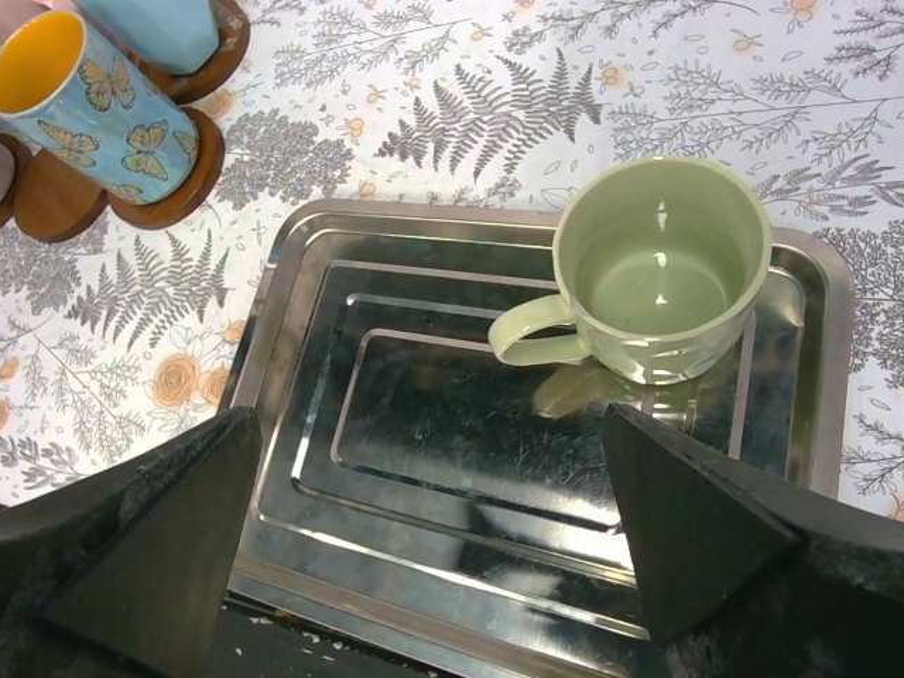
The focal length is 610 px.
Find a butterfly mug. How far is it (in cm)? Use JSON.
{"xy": [72, 95], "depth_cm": 37.7}
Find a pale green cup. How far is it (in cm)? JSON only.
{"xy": [663, 240], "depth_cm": 32.4}
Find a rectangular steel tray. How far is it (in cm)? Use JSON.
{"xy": [434, 540], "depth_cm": 33.9}
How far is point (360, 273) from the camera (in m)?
0.409
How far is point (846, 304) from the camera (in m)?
0.301
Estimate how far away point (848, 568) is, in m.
0.062
